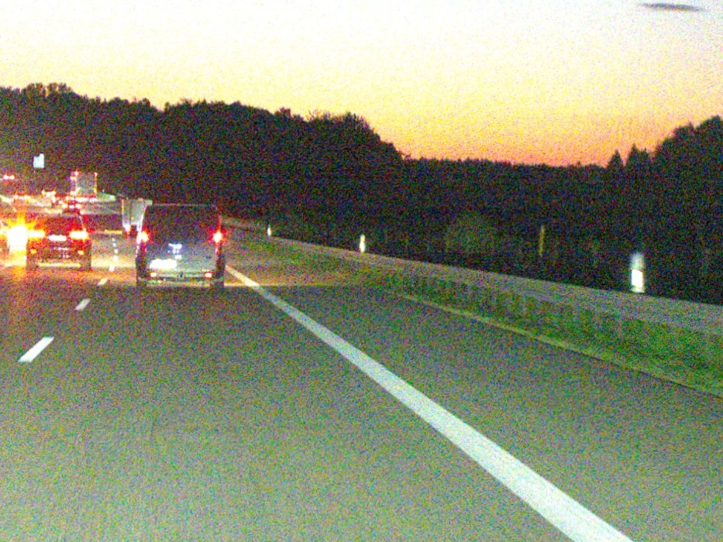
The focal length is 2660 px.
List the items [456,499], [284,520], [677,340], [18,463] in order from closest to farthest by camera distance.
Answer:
[284,520]
[456,499]
[18,463]
[677,340]

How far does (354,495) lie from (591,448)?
3.77 metres

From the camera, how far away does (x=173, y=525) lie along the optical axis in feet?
44.9

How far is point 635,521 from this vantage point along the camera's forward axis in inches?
565

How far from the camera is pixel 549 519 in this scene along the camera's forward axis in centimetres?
1433

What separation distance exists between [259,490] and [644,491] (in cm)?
233

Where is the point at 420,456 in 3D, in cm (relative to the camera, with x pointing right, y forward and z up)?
(40, 1810, -125)

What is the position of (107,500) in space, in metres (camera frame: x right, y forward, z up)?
(-1.43, 14.89, -1.28)

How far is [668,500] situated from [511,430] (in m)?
5.19

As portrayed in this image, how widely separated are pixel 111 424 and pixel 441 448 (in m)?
3.08

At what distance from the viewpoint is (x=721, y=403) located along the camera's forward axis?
24.1m

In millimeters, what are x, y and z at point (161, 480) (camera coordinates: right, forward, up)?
(-1209, 16062, -1262)

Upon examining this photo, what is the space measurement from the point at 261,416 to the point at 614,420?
289cm

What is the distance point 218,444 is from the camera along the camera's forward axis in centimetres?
1873

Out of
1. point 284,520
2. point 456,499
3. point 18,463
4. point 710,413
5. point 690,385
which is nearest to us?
point 284,520

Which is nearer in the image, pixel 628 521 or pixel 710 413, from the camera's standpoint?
pixel 628 521

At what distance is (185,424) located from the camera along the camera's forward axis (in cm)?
2047

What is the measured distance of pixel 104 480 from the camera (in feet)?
52.4

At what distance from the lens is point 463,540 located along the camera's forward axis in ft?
43.7

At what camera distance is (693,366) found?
2963cm

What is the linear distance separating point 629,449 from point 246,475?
3505 millimetres

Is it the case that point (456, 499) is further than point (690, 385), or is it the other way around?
point (690, 385)

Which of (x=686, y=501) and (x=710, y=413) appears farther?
(x=710, y=413)
